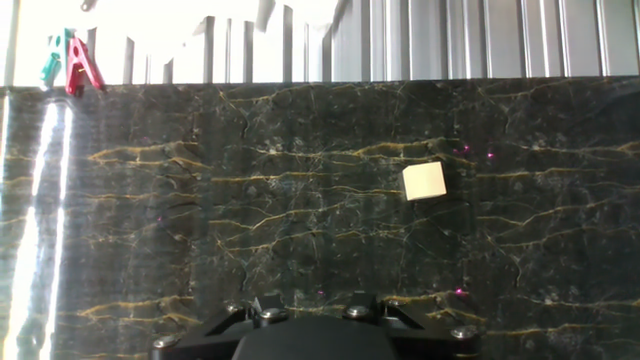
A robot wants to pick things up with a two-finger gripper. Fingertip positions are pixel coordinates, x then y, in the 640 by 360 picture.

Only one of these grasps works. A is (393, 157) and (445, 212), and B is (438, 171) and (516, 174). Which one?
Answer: A

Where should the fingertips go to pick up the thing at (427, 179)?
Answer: [[394, 186], [448, 178]]

